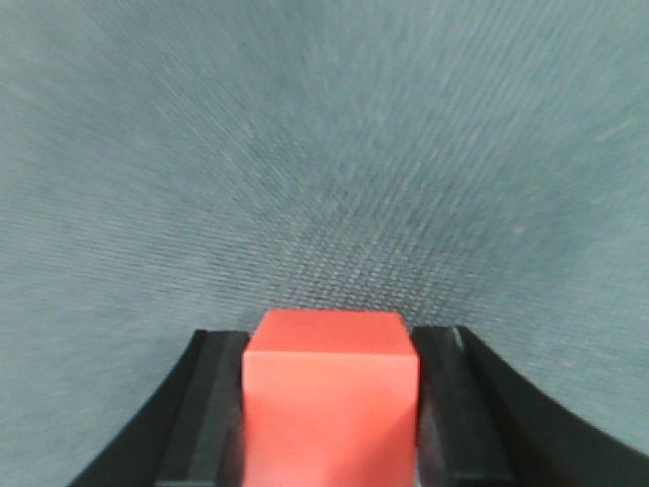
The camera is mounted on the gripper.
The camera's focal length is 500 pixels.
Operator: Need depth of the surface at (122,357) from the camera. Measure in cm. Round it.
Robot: 14 cm.
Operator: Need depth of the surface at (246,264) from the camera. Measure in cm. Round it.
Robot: 13 cm.
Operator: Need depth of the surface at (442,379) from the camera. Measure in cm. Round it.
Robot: 10 cm.
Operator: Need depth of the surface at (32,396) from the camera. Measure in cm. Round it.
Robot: 14 cm.
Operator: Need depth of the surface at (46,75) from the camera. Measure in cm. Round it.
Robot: 13 cm.
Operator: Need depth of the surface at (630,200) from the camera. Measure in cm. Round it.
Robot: 13 cm.
